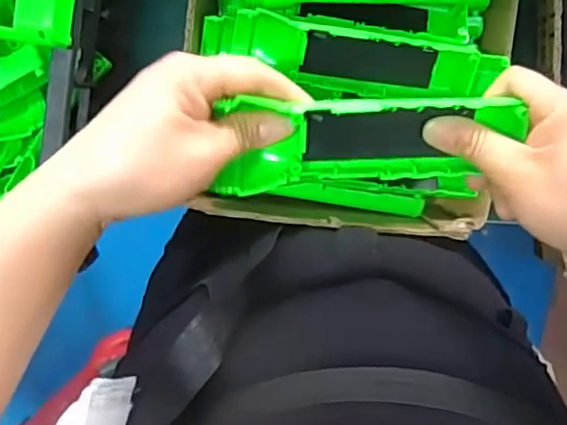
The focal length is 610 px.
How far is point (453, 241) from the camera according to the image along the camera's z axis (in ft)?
1.42

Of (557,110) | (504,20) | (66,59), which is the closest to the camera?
(557,110)

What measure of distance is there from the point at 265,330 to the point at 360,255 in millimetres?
84

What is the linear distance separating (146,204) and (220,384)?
0.09 meters

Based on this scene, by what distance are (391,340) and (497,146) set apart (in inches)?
4.40

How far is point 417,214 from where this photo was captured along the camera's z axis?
46.1 centimetres

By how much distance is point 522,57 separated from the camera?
1.579 ft

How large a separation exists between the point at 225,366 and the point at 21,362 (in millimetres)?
94

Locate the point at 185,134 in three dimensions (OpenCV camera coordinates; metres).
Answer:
(-0.044, -0.036, 0.276)

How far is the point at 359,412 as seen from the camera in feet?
0.92

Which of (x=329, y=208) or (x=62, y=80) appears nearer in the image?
(x=62, y=80)

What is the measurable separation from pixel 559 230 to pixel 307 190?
0.650 feet

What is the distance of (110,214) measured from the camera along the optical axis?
276mm

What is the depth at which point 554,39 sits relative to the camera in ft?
1.36

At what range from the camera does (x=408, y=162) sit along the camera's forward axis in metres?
0.33

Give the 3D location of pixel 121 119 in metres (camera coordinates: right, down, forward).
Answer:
(-0.073, -0.042, 0.278)

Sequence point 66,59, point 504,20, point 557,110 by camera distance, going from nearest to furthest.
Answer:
point 557,110 → point 66,59 → point 504,20

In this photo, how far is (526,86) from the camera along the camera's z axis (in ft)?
0.98

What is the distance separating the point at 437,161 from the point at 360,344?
0.10 meters

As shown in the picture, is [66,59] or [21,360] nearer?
[21,360]

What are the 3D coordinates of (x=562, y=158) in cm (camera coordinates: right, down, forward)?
(13.3, -2.6, 28.3)

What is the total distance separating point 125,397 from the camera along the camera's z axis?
34.3cm

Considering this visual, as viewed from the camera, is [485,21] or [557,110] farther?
[485,21]
